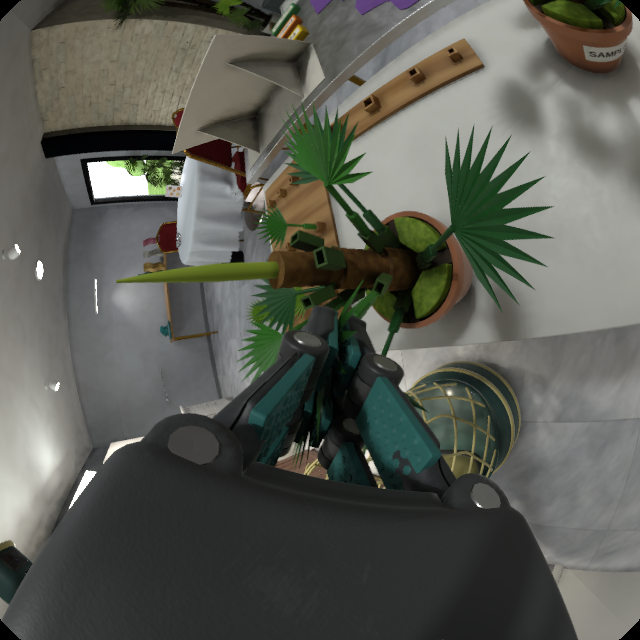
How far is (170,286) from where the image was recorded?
14.481 ft

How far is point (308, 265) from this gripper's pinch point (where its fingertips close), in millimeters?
111

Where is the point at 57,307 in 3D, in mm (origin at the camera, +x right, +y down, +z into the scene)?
(-4151, -198, 2697)

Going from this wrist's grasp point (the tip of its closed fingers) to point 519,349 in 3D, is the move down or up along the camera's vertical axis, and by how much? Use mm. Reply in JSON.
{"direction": "down", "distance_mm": 95}

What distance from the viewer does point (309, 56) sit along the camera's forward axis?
1.449 feet

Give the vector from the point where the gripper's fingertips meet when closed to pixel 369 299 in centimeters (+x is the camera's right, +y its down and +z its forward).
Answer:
(3.7, -4.0, 7.7)

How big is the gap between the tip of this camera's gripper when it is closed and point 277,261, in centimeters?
11.4

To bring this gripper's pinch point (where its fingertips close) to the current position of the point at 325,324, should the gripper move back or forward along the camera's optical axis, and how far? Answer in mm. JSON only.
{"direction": "back", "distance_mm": 20}

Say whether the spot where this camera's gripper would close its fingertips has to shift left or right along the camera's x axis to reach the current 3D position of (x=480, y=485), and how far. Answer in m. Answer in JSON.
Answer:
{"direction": "right", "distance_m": 0.032}

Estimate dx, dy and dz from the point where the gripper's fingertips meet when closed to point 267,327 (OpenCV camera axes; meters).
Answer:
(-0.060, -0.015, 0.160)

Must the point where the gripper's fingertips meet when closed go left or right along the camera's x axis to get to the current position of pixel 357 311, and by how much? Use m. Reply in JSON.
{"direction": "right", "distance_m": 0.024}

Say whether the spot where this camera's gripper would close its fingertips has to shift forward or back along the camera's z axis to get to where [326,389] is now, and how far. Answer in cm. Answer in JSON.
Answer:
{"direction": "back", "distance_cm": 2.7}

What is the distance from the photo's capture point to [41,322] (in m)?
2.069

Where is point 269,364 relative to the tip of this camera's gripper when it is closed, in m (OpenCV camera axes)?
(-0.054, 0.022, 0.137)

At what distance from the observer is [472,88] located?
253mm

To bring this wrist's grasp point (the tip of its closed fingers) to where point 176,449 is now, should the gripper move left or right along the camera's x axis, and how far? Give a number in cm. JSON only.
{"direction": "left", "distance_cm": 2.3}

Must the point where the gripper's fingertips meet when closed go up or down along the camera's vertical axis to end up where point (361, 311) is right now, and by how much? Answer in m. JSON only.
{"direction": "up", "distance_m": 0.029}

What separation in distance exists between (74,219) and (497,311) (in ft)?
19.943

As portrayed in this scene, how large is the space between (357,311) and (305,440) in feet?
0.325

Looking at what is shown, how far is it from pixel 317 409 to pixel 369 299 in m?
0.120
